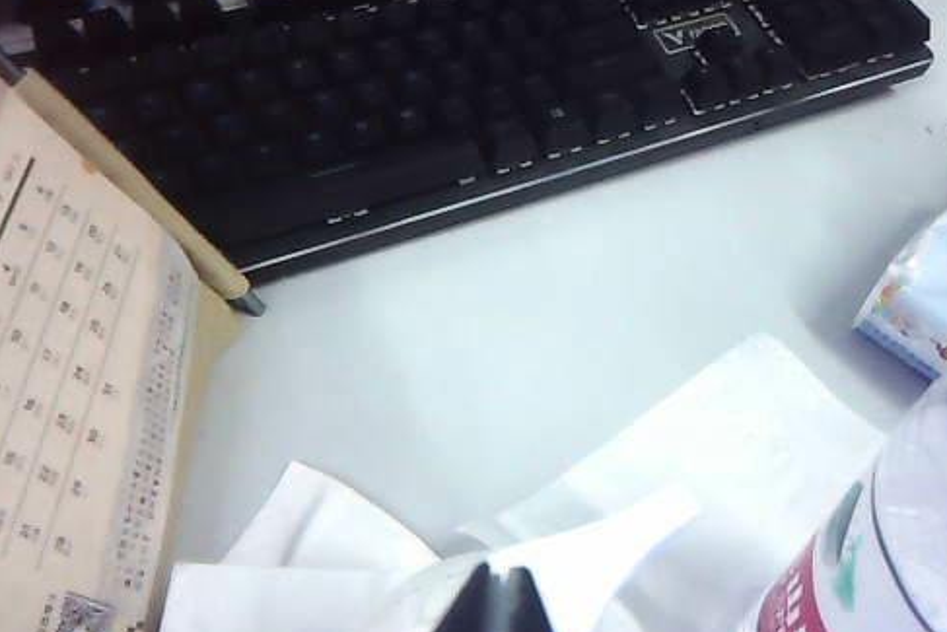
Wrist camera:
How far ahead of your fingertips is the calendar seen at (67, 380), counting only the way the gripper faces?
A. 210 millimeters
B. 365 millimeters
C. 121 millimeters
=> C
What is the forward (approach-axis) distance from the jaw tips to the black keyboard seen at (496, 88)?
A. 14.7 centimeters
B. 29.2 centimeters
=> B
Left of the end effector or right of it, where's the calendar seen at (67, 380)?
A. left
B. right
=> A
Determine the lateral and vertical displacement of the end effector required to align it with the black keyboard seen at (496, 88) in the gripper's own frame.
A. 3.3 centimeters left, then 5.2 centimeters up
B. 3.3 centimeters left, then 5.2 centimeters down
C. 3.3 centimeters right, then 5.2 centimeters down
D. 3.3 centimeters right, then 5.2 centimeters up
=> B
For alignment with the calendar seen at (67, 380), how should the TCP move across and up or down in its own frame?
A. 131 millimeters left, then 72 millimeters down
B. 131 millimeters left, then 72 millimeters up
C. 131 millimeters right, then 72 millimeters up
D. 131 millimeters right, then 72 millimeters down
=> A
